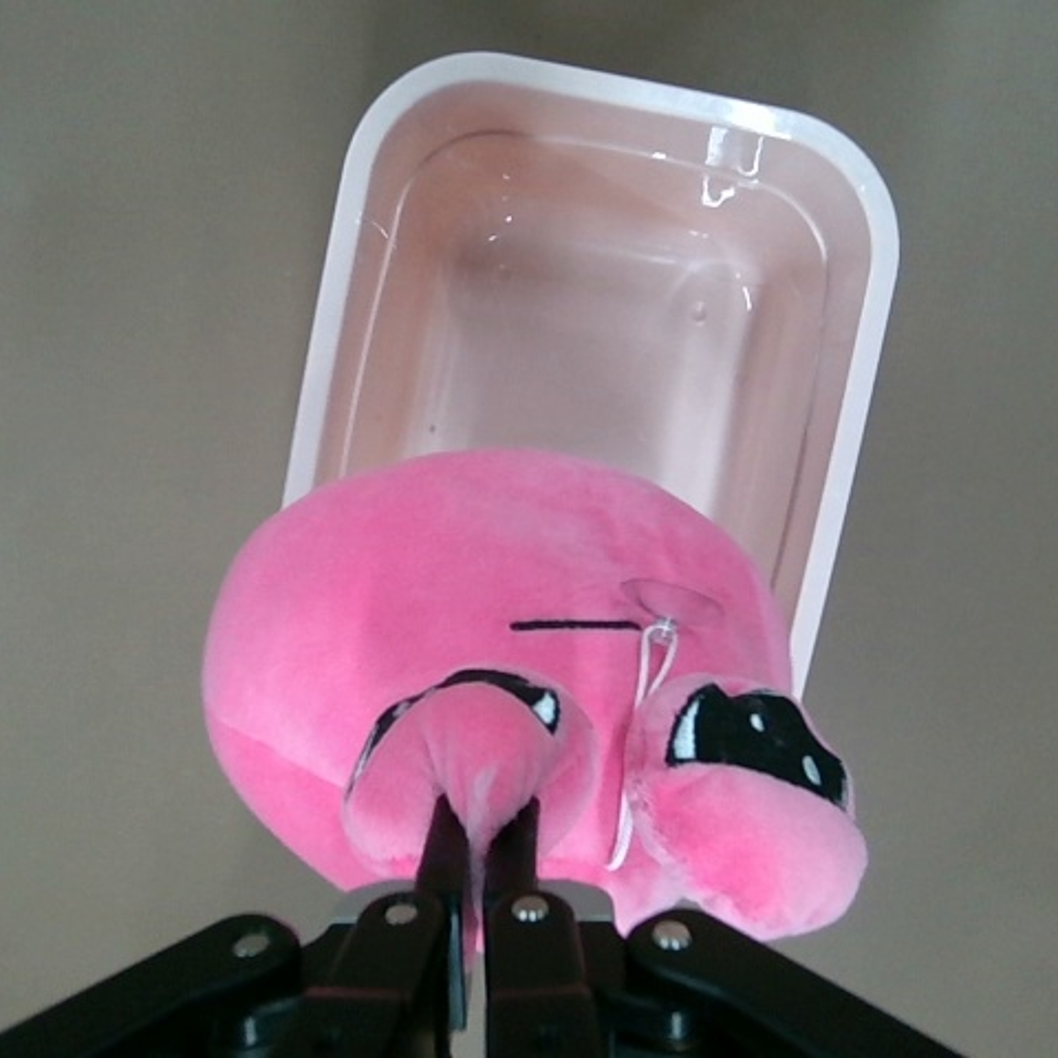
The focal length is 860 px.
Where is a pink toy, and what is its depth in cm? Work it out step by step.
Location: (490, 629)
Edges: (210, 635), (808, 723)
Size in pixels = sqrt((808 - 210)^2 + (723 - 635)^2) = 604 px
Real size ≈ 15.2 cm
Distance = focal length * real size / size in pixels = 860 * 15.2 / 604 = 21.6 cm
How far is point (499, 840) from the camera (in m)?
0.142
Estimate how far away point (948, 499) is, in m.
0.503
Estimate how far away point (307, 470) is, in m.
0.373
